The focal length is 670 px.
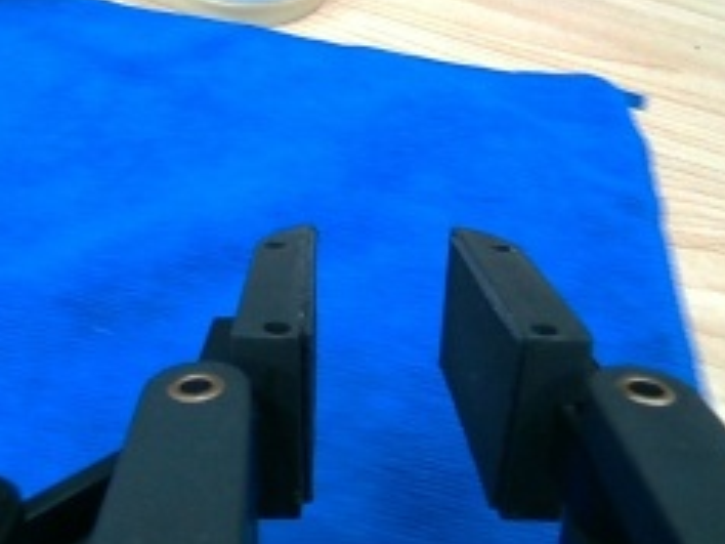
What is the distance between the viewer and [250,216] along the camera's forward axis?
191 millimetres

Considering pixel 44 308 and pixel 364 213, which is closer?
pixel 44 308

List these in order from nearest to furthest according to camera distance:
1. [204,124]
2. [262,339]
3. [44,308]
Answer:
[262,339] → [44,308] → [204,124]

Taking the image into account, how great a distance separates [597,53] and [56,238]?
0.215m

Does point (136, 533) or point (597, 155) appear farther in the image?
point (597, 155)

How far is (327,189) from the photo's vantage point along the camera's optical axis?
202 mm

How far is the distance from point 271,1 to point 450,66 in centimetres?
7.4

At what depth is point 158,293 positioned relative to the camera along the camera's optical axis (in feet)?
0.557

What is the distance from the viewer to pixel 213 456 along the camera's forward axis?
2.39 inches

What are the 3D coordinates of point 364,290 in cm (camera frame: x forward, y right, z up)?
(18.0, 0.0, -0.5)

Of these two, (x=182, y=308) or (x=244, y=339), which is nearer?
(x=244, y=339)

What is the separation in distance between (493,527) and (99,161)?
5.98 inches

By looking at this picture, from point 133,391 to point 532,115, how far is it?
0.532 ft

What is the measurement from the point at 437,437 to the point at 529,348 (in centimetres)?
8.3

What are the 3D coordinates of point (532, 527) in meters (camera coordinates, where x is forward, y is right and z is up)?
(0.135, 0.034, -0.050)

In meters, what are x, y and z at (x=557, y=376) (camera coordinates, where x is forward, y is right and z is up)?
(0.077, 0.022, -0.012)

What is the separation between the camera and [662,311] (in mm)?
184

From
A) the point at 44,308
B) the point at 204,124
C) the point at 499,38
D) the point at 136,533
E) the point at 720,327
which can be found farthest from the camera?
the point at 499,38

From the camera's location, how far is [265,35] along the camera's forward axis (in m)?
0.251

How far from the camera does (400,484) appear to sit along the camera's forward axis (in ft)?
0.475

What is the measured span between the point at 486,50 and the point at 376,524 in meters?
0.193

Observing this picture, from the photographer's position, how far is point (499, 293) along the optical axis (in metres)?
0.087

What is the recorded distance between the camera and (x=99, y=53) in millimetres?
235
